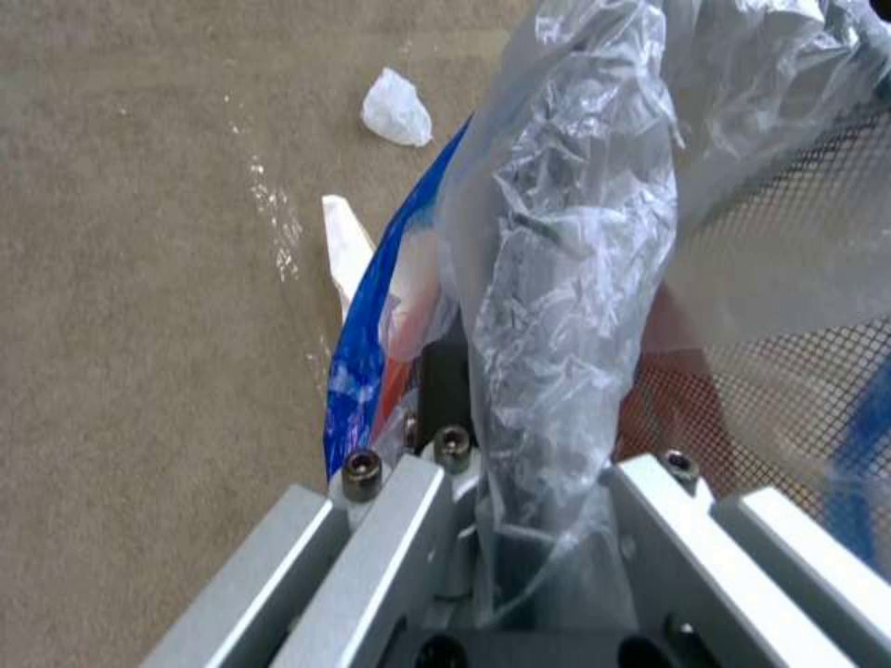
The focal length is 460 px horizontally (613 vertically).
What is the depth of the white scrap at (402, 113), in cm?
60.1
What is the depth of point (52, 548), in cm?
34.5
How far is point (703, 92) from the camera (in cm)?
13.3
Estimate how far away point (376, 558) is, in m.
0.07
